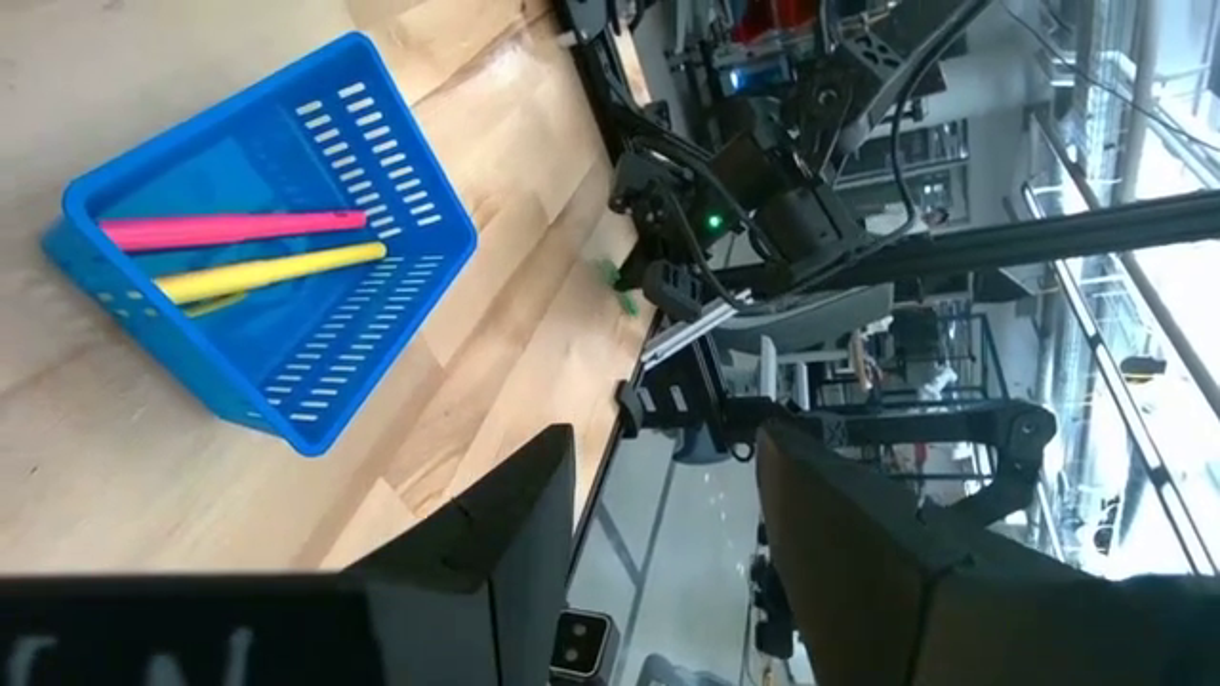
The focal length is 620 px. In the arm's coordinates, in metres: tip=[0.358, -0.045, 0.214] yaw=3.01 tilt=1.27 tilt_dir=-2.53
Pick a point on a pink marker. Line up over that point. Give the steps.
Pink marker: at (210, 229)
Spot straight below the gripper: (4, 509)
Error right in the picture ≈ 0.025 m
Error up in the picture ≈ 0.108 m
Picture right, in the arm's axes = (cos(yaw), sin(yaw)) = (cos(3.01), sin(3.01)) = (-0.991, 0.131)
Picture up, in the arm's axes = (-sin(yaw), cos(yaw)) = (-0.131, -0.991)
Move = error right * picture right + error up * picture up = 0.025 * (-0.991, 0.131) + 0.108 * (-0.131, -0.991) = (-0.039, -0.104) m
Target = tip + move = (0.358, -0.045) + (-0.039, -0.104) = (0.319, -0.149) m
Distance to move = sqrt((-0.039)^2 + (-0.104)^2) = 0.111 m
Lined up already (within 0.02 m)? 0.111 >= 0.02, so no
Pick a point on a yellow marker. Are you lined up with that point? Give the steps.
Yellow marker: at (193, 286)
Spot straight below the gripper: (4, 509)
Error right in the picture ≈ 0.027 m
Error up in the picture ≈ 0.085 m
Picture right, in the arm's axes = (cos(yaw), sin(yaw)) = (cos(3.01), sin(3.01)) = (-0.991, 0.131)
Picture up, in the arm's axes = (-sin(yaw), cos(yaw)) = (-0.131, -0.991)
Move = error right * picture right + error up * picture up = 0.027 * (-0.991, 0.131) + 0.085 * (-0.131, -0.991) = (-0.038, -0.081) m
Target = tip + move = (0.358, -0.045) + (-0.038, -0.081) = (0.320, -0.126) m
Distance to move = sqrt((-0.038)^2 + (-0.081)^2) = 0.089 m
Lined up (within 0.02 m)? 0.089 >= 0.02, so no
